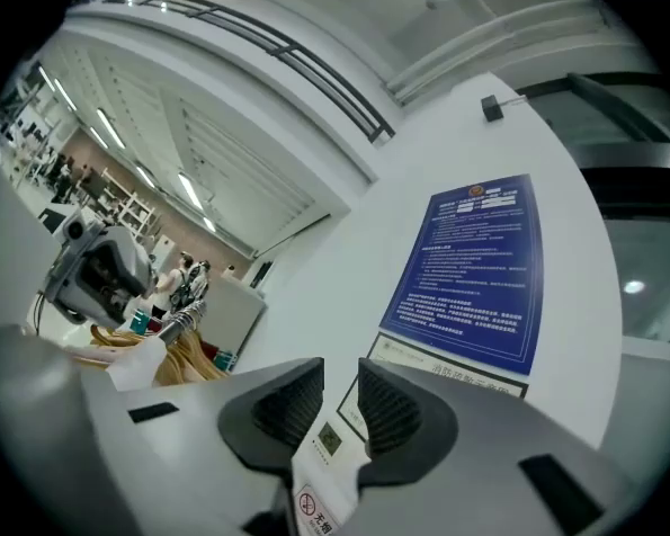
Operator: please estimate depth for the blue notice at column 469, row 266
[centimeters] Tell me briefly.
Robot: Estimated at 28.8 cm.
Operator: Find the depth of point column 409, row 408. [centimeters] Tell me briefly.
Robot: I'd estimate 5.8 cm.
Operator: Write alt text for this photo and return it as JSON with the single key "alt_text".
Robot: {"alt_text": "Fisheye view past two dark gripper jaws toward a white wall with posted notices, with people in a large indoor space at the left."}
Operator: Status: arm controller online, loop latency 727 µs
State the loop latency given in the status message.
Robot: The loop latency is 727 µs.
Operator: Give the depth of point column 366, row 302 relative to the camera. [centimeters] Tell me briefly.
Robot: 46.6 cm from the camera.
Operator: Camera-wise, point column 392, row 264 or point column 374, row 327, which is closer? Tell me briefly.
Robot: Point column 374, row 327, I think.
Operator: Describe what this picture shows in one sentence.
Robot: A wide-angle view from a gripper shows its two dark jaws in front of a white wall with several posted notices, while another robotic gripper, some tan strands and a few people appear on the left.
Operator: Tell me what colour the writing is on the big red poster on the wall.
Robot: The poster is blue; its writing is white.
